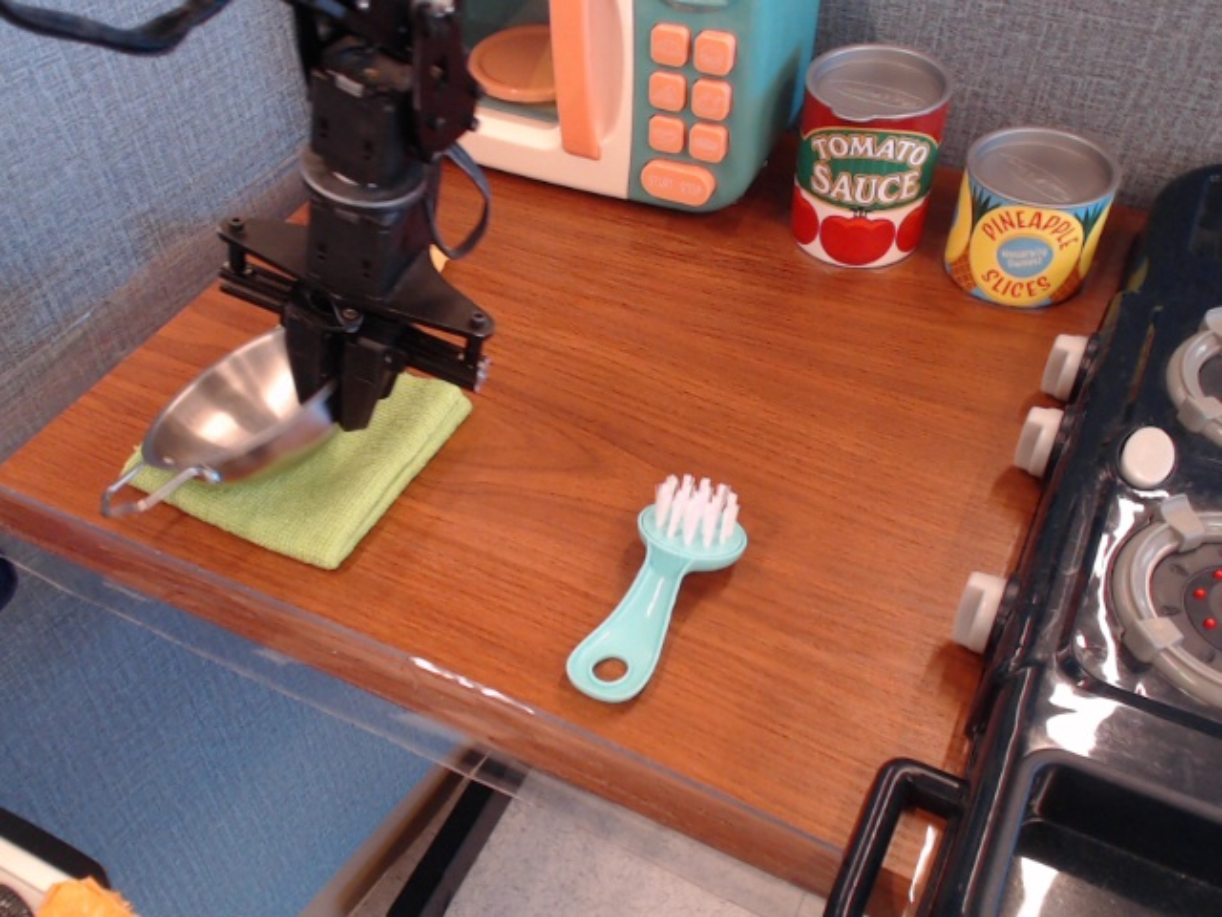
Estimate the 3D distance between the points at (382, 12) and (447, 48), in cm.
3.8
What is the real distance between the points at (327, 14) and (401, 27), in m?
0.030
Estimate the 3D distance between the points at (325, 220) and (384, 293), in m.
0.032
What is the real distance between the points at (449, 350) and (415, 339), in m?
0.013
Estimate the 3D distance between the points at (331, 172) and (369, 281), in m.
0.040
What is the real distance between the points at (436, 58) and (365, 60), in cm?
3.0
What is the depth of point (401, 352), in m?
0.419
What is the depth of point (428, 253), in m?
0.424
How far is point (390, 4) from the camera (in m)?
0.306
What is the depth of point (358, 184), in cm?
36.7
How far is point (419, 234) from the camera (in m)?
0.411
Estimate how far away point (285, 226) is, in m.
0.416
